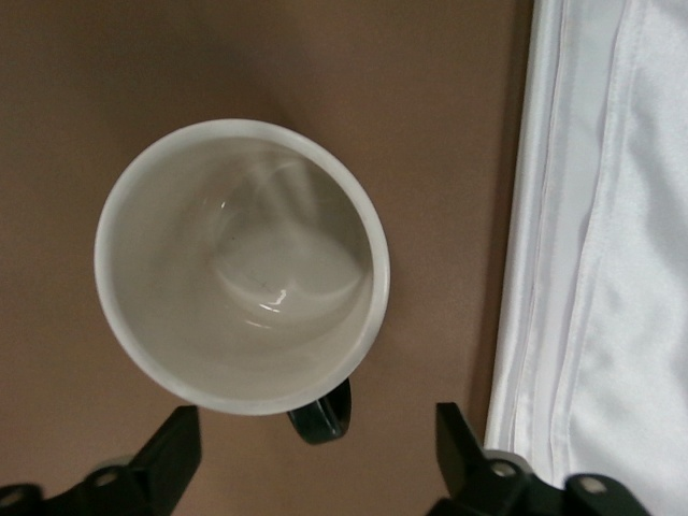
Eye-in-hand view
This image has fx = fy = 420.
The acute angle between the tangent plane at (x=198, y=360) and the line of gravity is 4°.
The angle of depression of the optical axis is 80°.
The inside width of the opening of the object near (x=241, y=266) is 0.08 m.
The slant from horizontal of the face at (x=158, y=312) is 85°.
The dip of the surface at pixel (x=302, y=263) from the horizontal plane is 1°.
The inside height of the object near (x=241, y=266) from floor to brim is 0.08 m.
